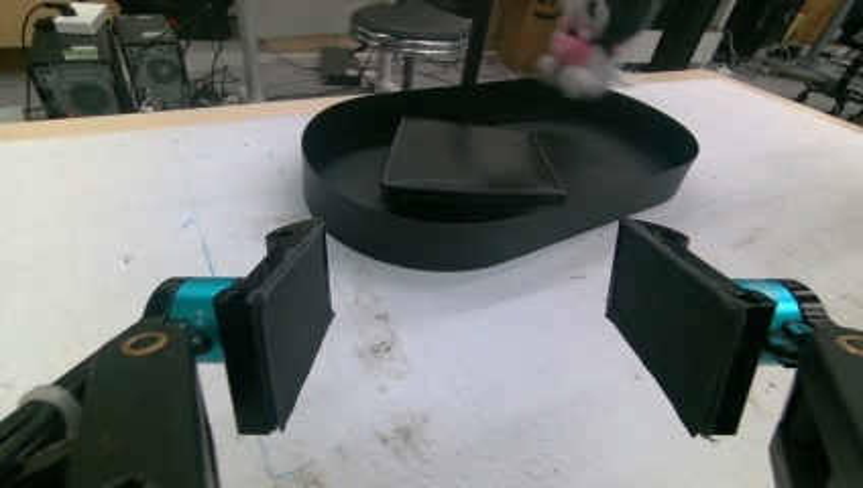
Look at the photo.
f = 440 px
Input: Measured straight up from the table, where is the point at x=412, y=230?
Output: 2.5 centimeters
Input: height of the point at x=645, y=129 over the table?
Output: 1.6 centimeters
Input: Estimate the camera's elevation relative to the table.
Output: 15.2 centimeters
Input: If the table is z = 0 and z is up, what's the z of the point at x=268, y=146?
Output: 0.0 centimeters
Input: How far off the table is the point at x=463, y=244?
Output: 2.0 centimeters
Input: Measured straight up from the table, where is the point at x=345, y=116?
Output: 2.3 centimeters
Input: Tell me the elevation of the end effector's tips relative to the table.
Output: 7.6 centimeters
